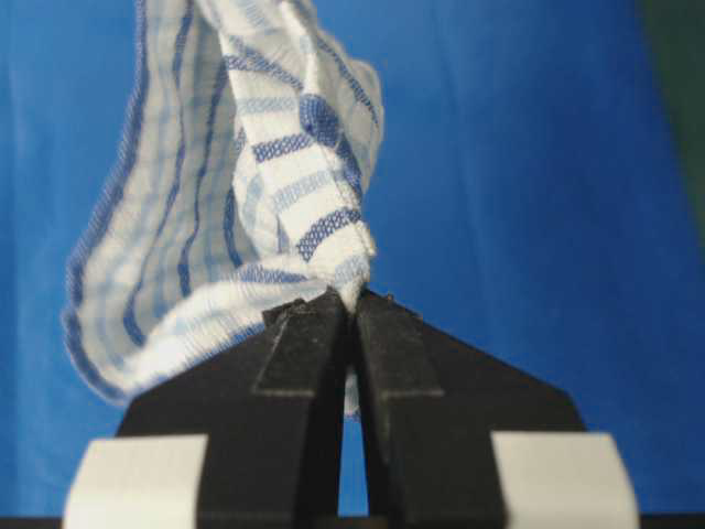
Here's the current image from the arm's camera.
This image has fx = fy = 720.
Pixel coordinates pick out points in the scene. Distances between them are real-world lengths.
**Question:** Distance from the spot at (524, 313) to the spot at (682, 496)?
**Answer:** Estimated: 5.2 in.

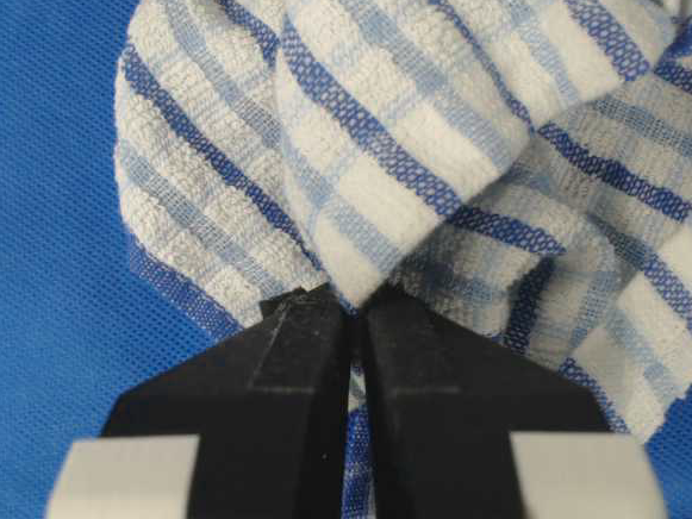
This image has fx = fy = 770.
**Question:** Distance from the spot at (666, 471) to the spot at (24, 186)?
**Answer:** Estimated: 6.5 in.

